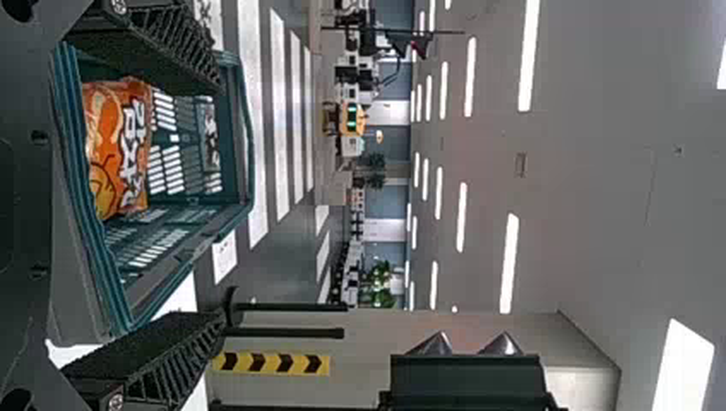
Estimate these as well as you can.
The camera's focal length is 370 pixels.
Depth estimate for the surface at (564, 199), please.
About 122.9 in
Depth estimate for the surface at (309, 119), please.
About 232.1 in
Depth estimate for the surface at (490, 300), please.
About 193.6 in
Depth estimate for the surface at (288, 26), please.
About 175.5 in
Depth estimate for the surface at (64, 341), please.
About 9.2 in
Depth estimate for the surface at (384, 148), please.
About 408.4 in
